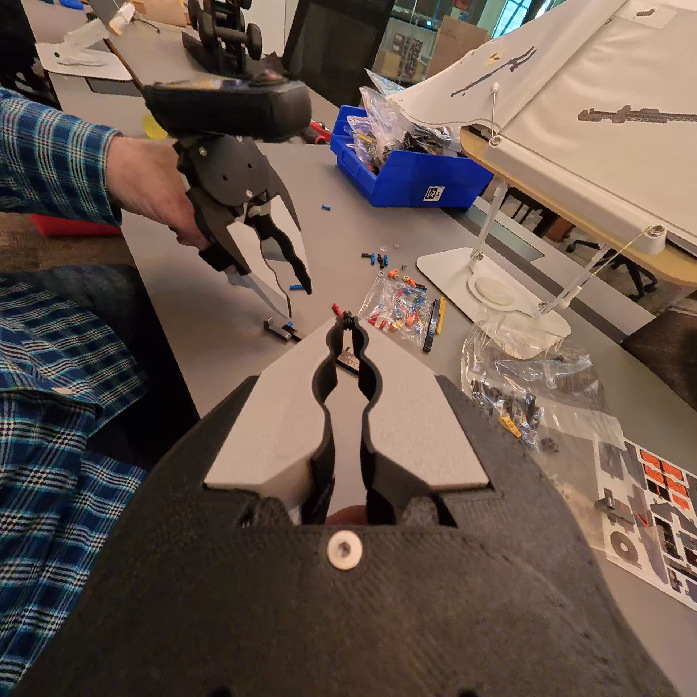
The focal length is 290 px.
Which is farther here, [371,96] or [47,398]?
[371,96]

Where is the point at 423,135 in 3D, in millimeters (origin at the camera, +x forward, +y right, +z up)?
(511, 131, 372)

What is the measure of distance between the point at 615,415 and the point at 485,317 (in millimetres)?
194

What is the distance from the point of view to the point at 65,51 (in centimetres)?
68.3

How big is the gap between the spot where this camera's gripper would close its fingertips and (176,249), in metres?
0.323

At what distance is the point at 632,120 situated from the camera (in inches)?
11.75

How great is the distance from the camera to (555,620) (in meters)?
0.042

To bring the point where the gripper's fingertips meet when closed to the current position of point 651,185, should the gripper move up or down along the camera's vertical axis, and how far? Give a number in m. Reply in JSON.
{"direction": "up", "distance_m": 0.141}

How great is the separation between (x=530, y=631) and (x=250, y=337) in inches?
11.96

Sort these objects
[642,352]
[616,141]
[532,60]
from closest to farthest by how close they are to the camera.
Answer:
[616,141] < [532,60] < [642,352]

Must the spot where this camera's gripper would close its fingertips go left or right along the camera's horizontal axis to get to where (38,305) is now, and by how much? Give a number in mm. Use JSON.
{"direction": "left", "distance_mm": 287}

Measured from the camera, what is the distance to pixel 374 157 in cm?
56.2

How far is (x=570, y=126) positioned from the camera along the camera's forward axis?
0.321 metres

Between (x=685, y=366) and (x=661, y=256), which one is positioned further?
(x=685, y=366)

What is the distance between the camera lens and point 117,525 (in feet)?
0.183

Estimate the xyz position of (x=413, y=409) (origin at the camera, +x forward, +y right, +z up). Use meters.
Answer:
(0.083, 0.018, -0.017)

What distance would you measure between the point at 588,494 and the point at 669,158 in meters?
0.331

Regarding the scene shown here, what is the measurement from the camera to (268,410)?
8.2cm

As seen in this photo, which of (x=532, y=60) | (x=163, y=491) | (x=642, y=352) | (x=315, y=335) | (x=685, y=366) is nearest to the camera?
(x=163, y=491)

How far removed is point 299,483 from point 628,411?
18.83 inches

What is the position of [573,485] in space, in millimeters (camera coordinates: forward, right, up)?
(284, 218, -133)

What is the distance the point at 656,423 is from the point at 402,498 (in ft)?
1.589

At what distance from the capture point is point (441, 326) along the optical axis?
393 mm

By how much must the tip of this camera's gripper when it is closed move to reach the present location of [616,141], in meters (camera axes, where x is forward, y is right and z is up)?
(0.147, 0.274, 0.197)

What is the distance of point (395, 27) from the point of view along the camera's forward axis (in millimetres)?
4345

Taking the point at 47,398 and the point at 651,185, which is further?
the point at 651,185

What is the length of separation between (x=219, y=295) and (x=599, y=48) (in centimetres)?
50.9
